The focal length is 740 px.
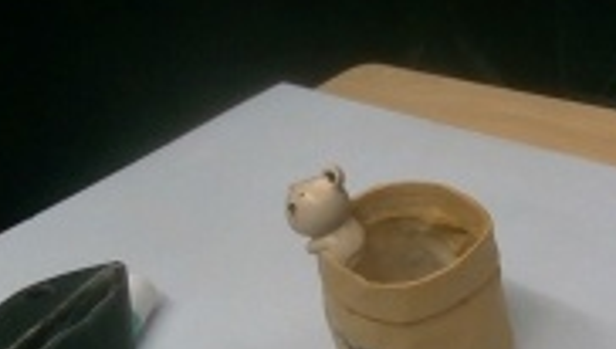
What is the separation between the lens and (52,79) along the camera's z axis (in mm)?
1094

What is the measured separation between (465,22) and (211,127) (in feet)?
3.799

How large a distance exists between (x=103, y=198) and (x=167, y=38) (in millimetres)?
657

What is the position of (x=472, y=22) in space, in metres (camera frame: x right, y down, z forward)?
(0.375, -0.343, 1.677)

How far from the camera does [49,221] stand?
0.583m

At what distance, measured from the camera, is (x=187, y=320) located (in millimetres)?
422

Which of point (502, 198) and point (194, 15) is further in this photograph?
point (194, 15)

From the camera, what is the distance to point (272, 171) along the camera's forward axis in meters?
0.552

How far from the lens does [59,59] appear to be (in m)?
1.099

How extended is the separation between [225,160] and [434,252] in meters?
0.288

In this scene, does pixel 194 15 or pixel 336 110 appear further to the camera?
pixel 194 15

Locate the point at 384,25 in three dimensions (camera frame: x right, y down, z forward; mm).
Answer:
(163, -307, 1563)

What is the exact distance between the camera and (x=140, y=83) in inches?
46.38

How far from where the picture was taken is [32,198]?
1087mm

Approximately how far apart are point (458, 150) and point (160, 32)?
790 millimetres

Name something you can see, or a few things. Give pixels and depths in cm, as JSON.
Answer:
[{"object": "small tan pouch-shaped cup", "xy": [418, 296], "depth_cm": 27.0}]

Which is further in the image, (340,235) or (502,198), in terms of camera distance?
(502,198)

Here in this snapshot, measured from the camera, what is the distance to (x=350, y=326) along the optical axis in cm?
30.2
